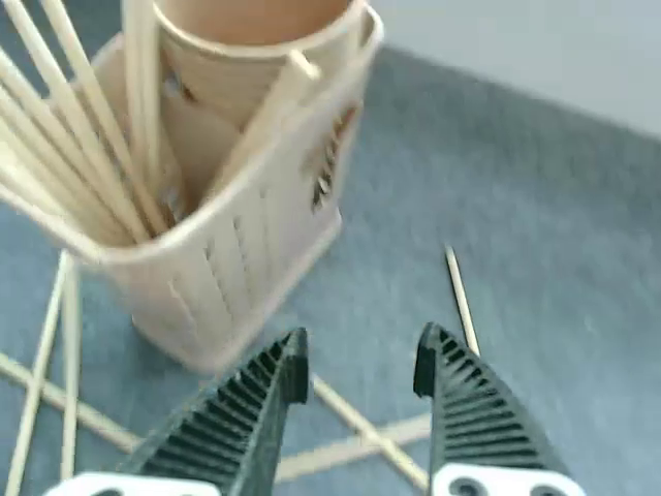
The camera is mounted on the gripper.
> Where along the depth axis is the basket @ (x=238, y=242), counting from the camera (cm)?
19.5cm
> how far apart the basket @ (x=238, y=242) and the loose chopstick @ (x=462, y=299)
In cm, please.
17.0cm
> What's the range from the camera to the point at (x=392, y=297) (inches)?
12.0in
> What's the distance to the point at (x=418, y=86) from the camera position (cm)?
39.5cm
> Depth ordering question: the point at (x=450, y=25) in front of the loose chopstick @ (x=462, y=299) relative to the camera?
No
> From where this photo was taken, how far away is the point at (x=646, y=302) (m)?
0.324m
